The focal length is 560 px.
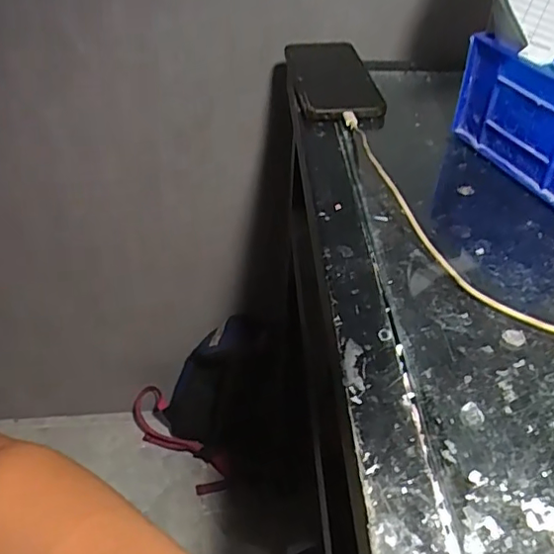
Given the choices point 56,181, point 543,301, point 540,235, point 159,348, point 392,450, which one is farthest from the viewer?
point 159,348

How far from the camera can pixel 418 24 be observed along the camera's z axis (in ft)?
2.149

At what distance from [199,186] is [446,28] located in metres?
0.385

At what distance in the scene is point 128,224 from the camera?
874 mm

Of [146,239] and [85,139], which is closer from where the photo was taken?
[85,139]

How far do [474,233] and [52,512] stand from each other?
31.1 cm

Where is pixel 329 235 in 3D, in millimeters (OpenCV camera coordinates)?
(37, -29, 397)

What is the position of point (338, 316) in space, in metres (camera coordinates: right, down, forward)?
(0.037, 0.023, 0.335)

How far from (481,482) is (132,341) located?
902mm

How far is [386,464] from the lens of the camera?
265mm

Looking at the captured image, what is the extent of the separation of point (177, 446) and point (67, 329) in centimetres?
30.0

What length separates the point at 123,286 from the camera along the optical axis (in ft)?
3.252

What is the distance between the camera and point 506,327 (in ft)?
1.080

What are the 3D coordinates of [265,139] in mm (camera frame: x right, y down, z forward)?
(-15, -185, 759)

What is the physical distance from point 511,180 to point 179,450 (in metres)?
0.828

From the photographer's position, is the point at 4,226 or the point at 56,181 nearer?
the point at 56,181

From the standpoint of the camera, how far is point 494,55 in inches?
17.25

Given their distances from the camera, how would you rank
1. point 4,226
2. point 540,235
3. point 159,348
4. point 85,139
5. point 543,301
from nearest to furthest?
point 543,301
point 540,235
point 85,139
point 4,226
point 159,348

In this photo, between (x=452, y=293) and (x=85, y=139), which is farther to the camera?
(x=85, y=139)

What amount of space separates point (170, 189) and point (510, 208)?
0.521 m

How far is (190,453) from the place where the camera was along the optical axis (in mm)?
1066

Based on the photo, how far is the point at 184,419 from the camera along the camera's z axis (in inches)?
40.71

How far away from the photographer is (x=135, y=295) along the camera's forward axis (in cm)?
101.1
